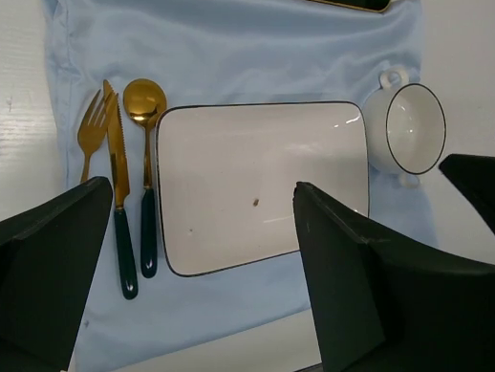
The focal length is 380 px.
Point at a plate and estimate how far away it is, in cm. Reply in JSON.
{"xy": [232, 162], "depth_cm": 37.6}
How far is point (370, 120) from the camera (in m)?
0.44
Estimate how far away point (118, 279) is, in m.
0.34
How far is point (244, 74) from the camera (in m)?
0.39
